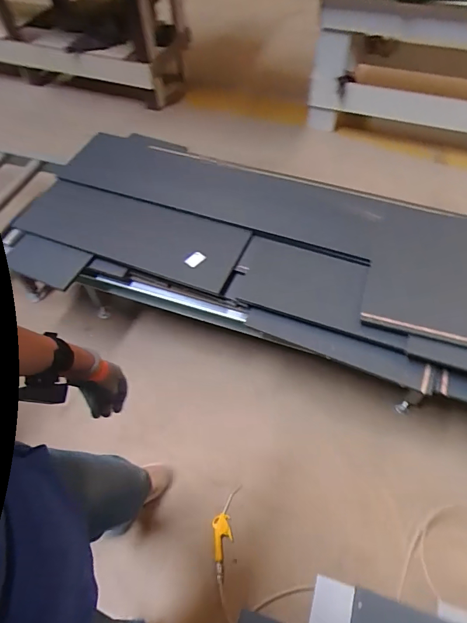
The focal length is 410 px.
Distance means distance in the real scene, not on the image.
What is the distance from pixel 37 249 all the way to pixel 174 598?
1.273 metres

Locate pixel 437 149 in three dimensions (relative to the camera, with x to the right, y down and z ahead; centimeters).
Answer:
(121.6, -96.5, 243.3)

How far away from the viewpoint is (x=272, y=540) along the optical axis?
1.275 meters

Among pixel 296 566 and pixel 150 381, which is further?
pixel 150 381

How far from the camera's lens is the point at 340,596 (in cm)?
96.4

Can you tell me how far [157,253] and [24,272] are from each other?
49.6cm

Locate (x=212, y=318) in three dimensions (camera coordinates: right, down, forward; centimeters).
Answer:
(-7.3, 2.6, 144.3)

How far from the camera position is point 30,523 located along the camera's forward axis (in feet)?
1.486

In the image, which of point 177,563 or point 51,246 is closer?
point 177,563

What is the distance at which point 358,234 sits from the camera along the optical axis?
1.485 metres

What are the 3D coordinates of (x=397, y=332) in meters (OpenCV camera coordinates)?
(0.490, 0.062, 1.218)

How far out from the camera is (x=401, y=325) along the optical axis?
4.000 feet

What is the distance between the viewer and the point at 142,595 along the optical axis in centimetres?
126.5

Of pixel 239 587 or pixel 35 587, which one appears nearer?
pixel 35 587

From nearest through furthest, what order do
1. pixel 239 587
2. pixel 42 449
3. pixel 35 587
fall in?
1. pixel 35 587
2. pixel 42 449
3. pixel 239 587

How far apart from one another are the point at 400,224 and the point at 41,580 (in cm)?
144.4

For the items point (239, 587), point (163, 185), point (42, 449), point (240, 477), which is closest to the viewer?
point (42, 449)

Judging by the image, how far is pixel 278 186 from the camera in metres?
1.599

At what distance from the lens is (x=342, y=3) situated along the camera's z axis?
6.654ft

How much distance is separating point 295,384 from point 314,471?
1.107 ft

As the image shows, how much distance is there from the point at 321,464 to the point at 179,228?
0.997 m

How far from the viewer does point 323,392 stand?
1618 mm

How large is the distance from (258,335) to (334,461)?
0.540 meters
